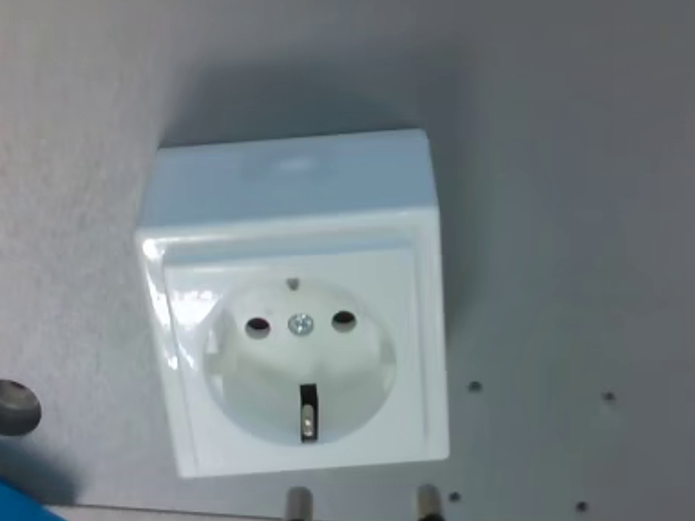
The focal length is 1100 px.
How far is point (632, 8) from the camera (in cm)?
23.9
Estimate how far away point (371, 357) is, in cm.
23.7
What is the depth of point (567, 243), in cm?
26.6
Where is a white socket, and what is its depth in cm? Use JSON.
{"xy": [288, 252], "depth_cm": 21.7}
